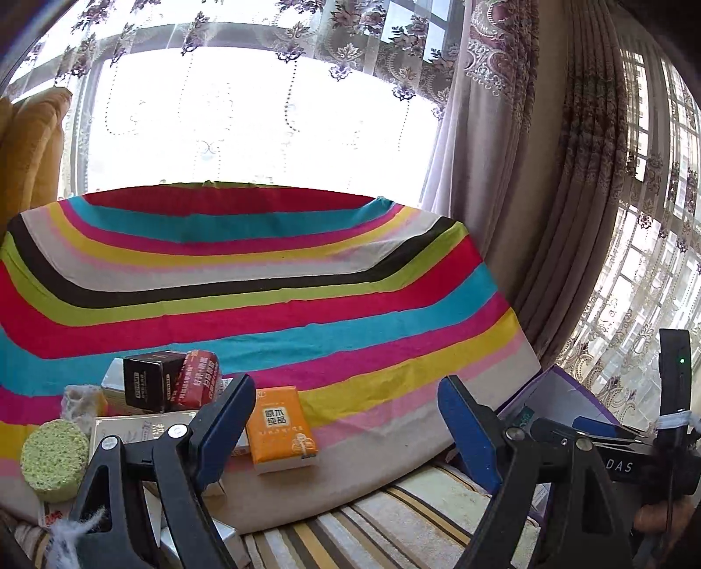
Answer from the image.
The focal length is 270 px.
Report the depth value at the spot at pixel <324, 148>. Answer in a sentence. I'd say 0.615 m.
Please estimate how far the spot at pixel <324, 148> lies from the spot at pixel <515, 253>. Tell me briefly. approx 0.773 m
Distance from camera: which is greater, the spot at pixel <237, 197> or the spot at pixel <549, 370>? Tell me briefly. Looks like the spot at pixel <237, 197>.
